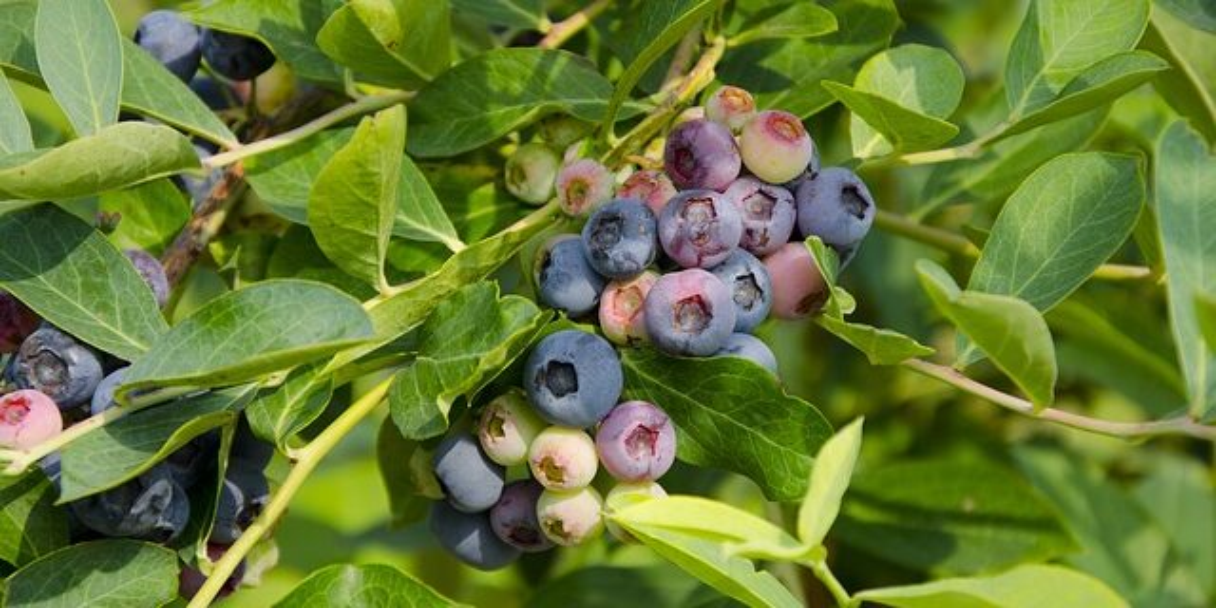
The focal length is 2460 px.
Query: Depth of the green leaf @ (253, 335) from the viewer, in millimeters? Format: JSON
Result: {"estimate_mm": 345}
Query: What's the camera's distance to the pale green unripe blueberry @ (508, 428), in millimeters? Format: JSON
Result: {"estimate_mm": 378}
Query: Along the viewing direction, how far away is the berry cluster @ (698, 230), in millimeters? Format: JSON
Result: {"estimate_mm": 366}
Query: How far is the spot at pixel (1194, 170) from me, looking through this camera, in millimeters? Format: JSON
Result: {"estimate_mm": 368}
Query: Say how far the green leaf @ (253, 335) is from the pale green unripe blueberry @ (508, 428). Measure in millimeters. Format: JSON
Result: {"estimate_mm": 50}
Query: What's the distance between the spot at pixel (599, 451) and the berry cluster @ (698, 230), in millimeters? Format: JSON
Result: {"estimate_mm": 37}
Query: What's the 3D distance the spot at pixel (947, 75) to the spot at pixel (578, 506), in millimeters? Format: JSON
Result: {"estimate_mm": 97}
